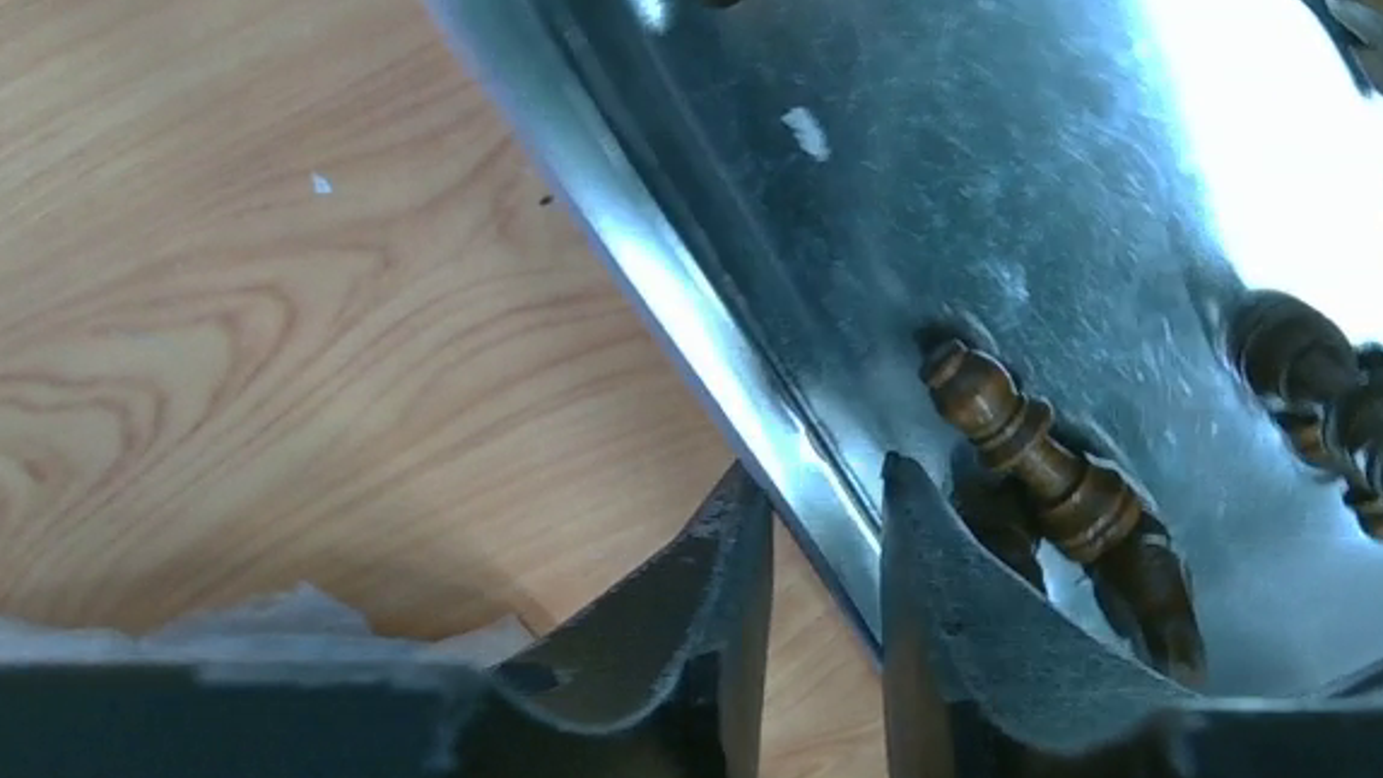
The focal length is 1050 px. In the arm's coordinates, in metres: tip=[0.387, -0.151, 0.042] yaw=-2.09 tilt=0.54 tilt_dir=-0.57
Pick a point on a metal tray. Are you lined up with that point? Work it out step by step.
Metal tray: pixel (1020, 131)
Spot straight below the gripper: (824, 416)
Gap right in the image ≈ 0.029 m
Gap up in the image ≈ 0.046 m
Image right, in the arm's axes = (cos(yaw), sin(yaw)) = (cos(-2.09), sin(-2.09)) = (-0.496, -0.868)
Image up, in the arm's axes = (-sin(yaw), cos(yaw)) = (0.868, -0.496)
Move = gap right × image right + gap up × image up = 0.029 × (-0.496, -0.868) + 0.046 × (0.868, -0.496) = (0.026, -0.048) m
Goal = tip + move = (0.387, -0.151) + (0.026, -0.048) = (0.413, -0.199) m
Distance to move = √(0.026² + (-0.048)²) = 0.055 m
Lined up (within 0.02 m)? 0.055 ≥ 0.02, so no
